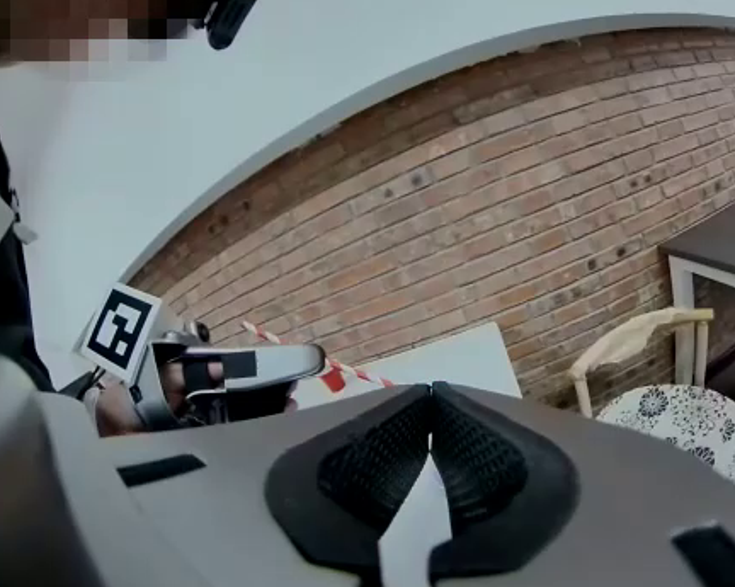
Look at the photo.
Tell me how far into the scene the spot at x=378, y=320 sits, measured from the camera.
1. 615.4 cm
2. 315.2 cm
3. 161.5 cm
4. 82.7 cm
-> 4
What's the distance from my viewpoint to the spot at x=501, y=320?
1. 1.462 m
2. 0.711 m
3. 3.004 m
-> 2
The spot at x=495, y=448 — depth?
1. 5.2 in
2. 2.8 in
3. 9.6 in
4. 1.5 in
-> 2
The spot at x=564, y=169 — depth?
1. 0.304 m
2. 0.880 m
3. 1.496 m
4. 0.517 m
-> 4
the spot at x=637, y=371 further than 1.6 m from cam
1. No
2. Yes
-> 1
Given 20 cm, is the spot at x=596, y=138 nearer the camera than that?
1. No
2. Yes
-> 1
